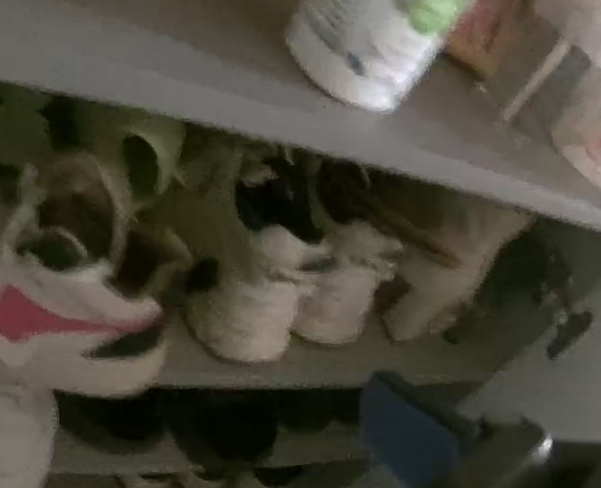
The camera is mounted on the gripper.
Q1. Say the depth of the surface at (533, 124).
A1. 50.4 centimetres

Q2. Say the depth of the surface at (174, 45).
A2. 29.3 centimetres

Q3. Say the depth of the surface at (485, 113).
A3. 47.5 centimetres

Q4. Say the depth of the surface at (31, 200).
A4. 34.9 centimetres

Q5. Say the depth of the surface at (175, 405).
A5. 60.3 centimetres

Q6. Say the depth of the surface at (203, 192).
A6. 48.4 centimetres

